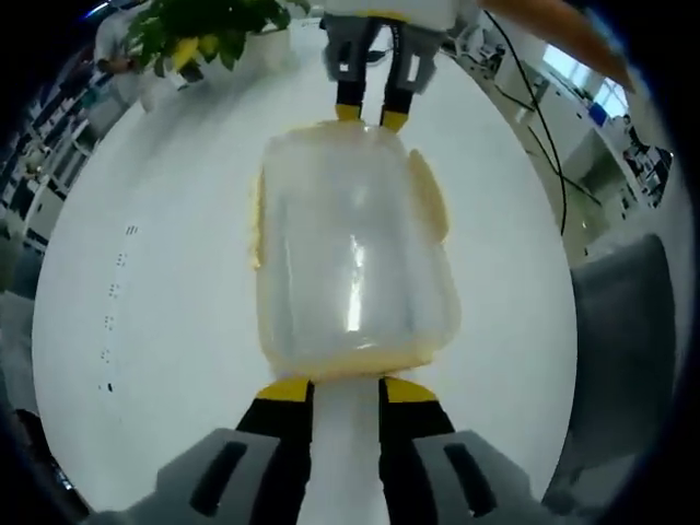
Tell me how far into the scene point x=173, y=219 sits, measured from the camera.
21.0 cm.
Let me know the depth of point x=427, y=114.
28.1 cm.
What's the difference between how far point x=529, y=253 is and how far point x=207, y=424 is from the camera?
6.3 cm.
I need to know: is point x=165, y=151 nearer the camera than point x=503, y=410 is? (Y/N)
N.
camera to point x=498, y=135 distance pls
28.1 cm.
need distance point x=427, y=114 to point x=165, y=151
43.0 cm.
